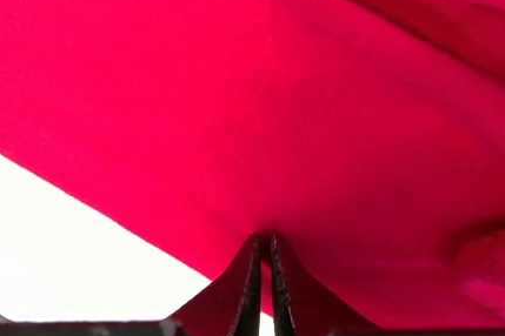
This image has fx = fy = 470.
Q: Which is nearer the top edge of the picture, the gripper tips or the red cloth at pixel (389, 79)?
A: The red cloth at pixel (389, 79).
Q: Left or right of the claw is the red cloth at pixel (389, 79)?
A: Right.
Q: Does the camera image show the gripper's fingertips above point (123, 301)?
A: Yes.
